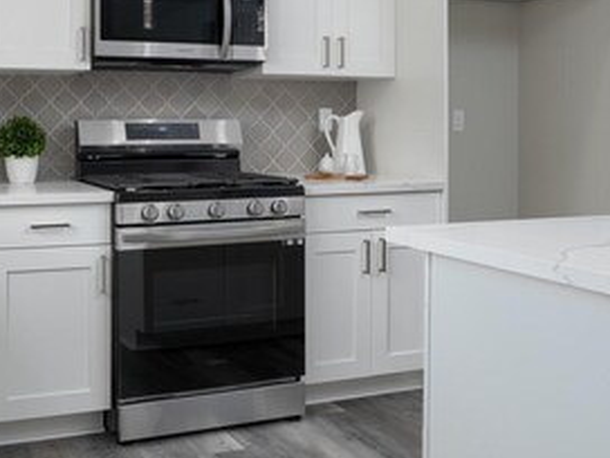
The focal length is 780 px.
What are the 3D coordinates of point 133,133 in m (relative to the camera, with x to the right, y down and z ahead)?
(-0.72, -0.40, 3.20)

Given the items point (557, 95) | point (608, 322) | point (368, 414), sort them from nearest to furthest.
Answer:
1. point (608, 322)
2. point (368, 414)
3. point (557, 95)

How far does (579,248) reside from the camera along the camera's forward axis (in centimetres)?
162

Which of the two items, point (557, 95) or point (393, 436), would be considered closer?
point (393, 436)

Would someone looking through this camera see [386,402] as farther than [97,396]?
Yes

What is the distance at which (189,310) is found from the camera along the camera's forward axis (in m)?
2.82

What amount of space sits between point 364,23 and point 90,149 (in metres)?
1.34

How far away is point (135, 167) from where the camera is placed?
3224mm

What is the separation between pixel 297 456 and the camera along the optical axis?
109 inches

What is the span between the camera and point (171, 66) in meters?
3.08

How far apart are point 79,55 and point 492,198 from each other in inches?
94.6

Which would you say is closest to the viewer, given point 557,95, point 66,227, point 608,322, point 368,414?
point 608,322

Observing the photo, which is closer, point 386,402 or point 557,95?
point 386,402

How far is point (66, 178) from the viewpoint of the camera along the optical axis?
124 inches

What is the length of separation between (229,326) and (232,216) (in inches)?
15.9

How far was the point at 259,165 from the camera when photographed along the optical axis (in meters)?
3.62

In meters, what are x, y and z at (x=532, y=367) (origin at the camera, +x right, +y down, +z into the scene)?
(0.41, 0.25, 1.60)

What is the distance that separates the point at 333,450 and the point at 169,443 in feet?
1.87

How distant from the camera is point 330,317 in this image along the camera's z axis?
10.6ft

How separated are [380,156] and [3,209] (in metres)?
1.82

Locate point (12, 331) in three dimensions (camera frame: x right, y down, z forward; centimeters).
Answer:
(-101, 36, 260)

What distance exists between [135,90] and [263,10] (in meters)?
0.65

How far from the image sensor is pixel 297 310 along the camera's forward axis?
9.99 feet
